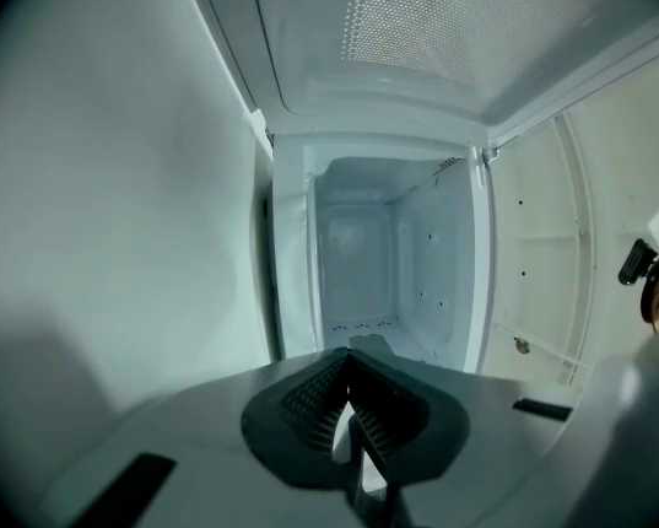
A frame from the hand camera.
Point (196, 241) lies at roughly 9.5 cm from the camera.
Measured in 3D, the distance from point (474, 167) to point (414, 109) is 10.6 cm.
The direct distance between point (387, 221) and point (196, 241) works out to 39.3 cm.
